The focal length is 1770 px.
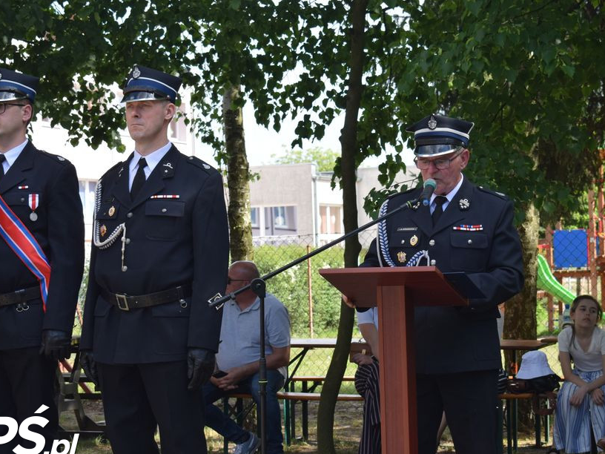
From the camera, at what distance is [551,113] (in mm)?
12137

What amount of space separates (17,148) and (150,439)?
168 centimetres

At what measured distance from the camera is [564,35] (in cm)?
1164

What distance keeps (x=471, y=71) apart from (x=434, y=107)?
9.37 ft

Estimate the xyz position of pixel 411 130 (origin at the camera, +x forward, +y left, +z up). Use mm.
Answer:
(8187, -504, 449)

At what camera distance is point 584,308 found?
44.1 feet

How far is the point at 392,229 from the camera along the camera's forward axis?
792cm

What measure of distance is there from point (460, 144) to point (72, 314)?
1.93m

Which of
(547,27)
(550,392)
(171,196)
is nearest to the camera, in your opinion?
(171,196)

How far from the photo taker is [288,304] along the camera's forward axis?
113 feet

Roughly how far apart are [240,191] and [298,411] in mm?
2700

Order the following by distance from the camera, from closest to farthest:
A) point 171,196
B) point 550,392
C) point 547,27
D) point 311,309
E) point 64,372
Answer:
1. point 171,196
2. point 547,27
3. point 550,392
4. point 64,372
5. point 311,309

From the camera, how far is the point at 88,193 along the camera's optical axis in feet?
191

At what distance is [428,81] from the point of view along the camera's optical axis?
40.1 ft

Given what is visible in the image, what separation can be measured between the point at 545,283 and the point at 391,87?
82.0 ft

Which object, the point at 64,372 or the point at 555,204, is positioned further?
the point at 64,372

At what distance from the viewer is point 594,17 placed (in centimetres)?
1283

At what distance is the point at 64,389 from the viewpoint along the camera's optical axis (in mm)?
14599

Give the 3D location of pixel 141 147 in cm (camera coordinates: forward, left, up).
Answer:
(774, 71, 35)

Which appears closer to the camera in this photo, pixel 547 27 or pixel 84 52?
pixel 547 27

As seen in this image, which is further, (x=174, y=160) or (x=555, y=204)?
(x=555, y=204)

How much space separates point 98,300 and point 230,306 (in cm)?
591

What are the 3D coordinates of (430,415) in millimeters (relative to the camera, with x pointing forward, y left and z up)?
(7738, -561, -824)
